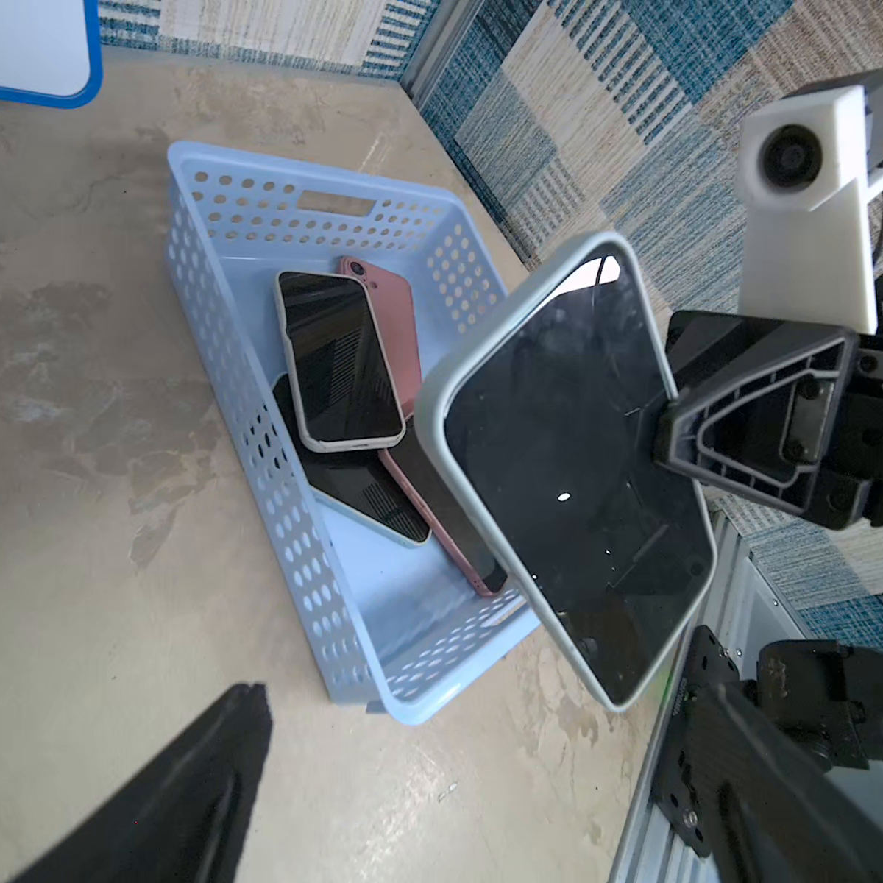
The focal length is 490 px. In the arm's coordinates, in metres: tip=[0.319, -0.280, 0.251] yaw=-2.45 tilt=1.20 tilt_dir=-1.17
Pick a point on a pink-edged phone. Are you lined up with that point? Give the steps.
Pink-edged phone: at (393, 302)
Going straight down, the gripper lands at: (214, 775)
Error right in the image: about 0.044 m
Error up in the image: about 0.336 m
Image right, in the arm's axes = (cos(yaw), sin(yaw)) = (cos(-2.45), sin(-2.45)) = (-0.770, -0.638)
Image up, in the arm's axes = (-sin(yaw), cos(yaw)) = (0.638, -0.770)
Move = error right * image right + error up * image up = 0.044 * (-0.770, -0.638) + 0.336 * (0.638, -0.770) = (0.180, -0.287) m
Target = tip + move = (0.319, -0.280) + (0.180, -0.287) = (0.499, -0.567) m
Length of the move = sqrt(0.180^2 + (-0.287)^2) = 0.339 m
Lined up (within 0.02 m)? 0.339 >= 0.02, so no
